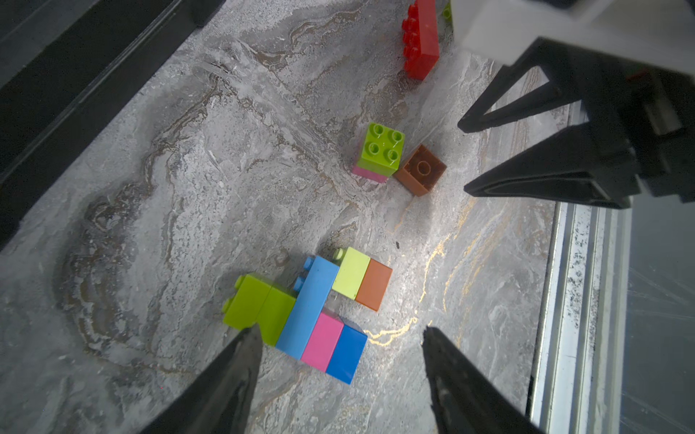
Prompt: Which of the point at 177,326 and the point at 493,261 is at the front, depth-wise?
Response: Between the point at 177,326 and the point at 493,261, the one more in the foreground is the point at 177,326.

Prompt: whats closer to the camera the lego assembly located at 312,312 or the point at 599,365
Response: Between the lego assembly located at 312,312 and the point at 599,365, the one closer to the camera is the lego assembly located at 312,312.

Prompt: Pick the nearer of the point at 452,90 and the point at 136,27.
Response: Weighing the point at 452,90 against the point at 136,27 for camera distance, the nearer is the point at 136,27.

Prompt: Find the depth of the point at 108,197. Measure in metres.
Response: The point at 108,197 is at a depth of 0.189 m.

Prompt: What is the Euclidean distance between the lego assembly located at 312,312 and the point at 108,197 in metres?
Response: The lego assembly located at 312,312 and the point at 108,197 are 0.179 m apart.

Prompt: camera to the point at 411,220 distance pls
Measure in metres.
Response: The point at 411,220 sits 0.228 m from the camera.

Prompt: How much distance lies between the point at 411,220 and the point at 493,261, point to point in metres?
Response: Measured in 3D, the distance from the point at 411,220 to the point at 493,261 is 0.090 m.

